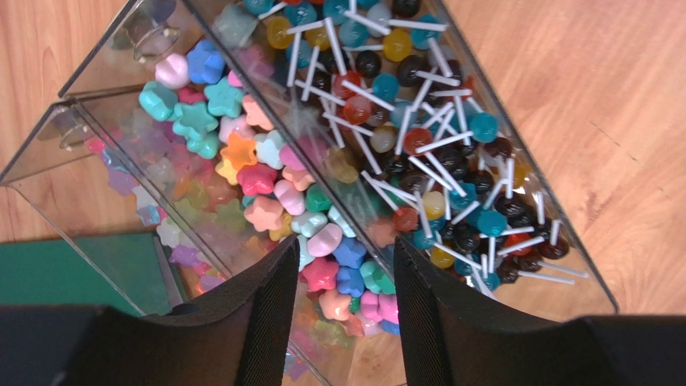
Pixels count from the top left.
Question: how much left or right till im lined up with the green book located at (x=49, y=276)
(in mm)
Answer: Left 258 mm.

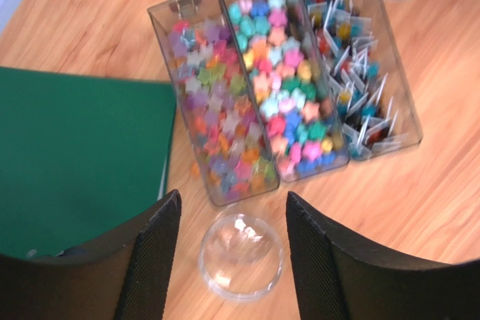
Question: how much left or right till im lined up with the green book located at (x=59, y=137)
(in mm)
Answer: Left 218 mm.

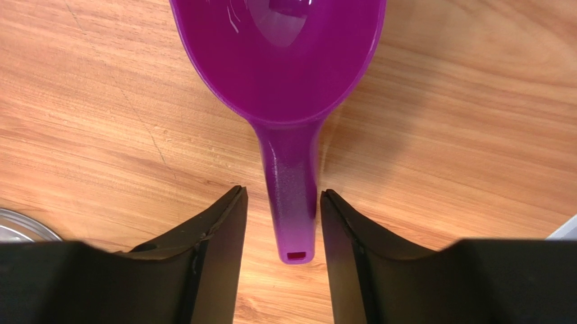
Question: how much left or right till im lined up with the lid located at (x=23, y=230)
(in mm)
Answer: Left 197 mm.

